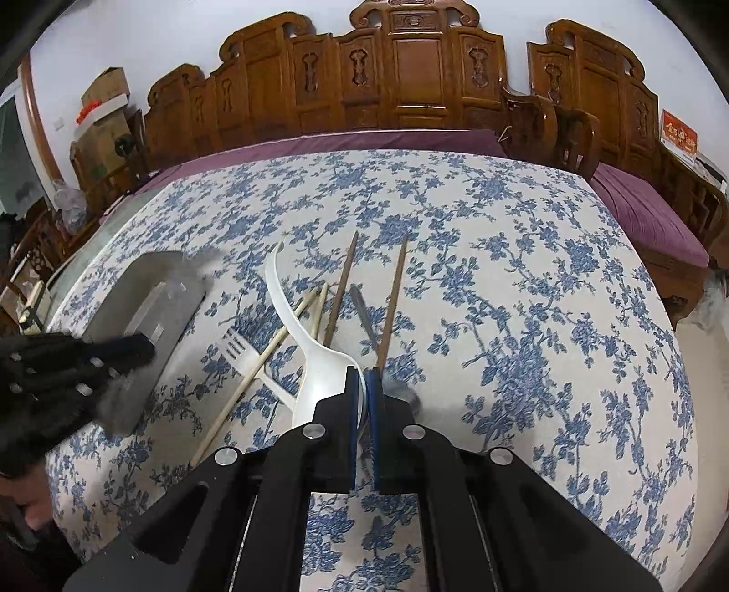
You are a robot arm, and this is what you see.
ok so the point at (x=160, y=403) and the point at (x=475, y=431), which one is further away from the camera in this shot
The point at (x=160, y=403)
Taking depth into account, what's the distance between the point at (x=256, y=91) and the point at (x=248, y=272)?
49.6 in
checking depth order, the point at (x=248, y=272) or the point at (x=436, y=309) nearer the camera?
The point at (x=436, y=309)
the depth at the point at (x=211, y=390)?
8.3 in
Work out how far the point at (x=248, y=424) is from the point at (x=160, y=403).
4.1 in
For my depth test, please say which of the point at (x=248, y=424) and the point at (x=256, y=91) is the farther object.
The point at (x=256, y=91)
